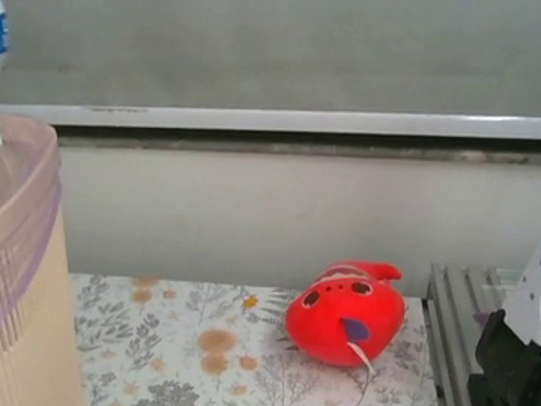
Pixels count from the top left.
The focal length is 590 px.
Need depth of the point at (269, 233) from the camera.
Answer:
~92.2 cm.
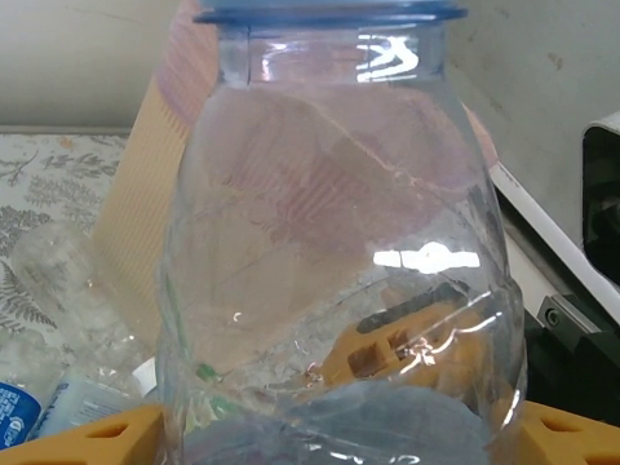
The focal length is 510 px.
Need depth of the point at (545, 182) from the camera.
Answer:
~73.5 cm.
